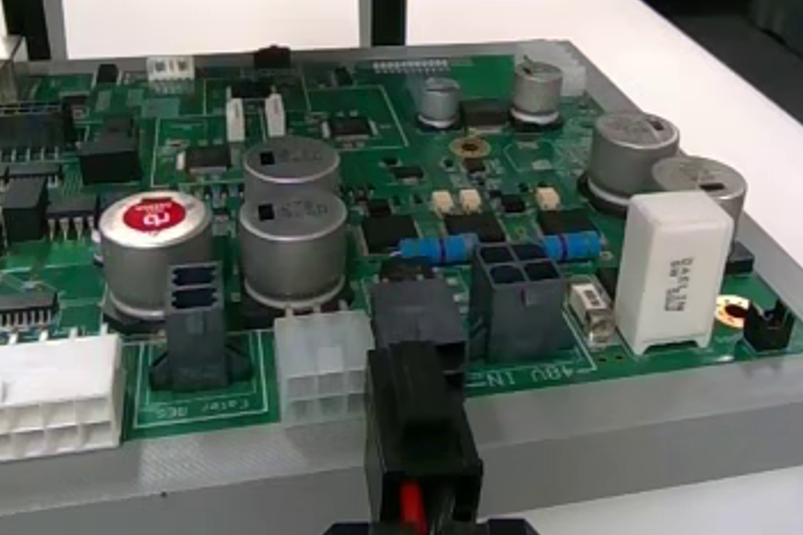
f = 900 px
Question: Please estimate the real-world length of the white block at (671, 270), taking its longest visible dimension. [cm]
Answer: It's about 2.4 cm long.

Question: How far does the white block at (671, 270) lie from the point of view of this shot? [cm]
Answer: Roughly 14.0 cm from the viewpoint.

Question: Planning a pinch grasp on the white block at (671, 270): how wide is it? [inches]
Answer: That'd be about 0.6 in.

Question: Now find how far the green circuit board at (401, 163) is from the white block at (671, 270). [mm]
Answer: Roughly 82 mm.

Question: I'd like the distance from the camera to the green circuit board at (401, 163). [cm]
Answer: 20.7 cm.

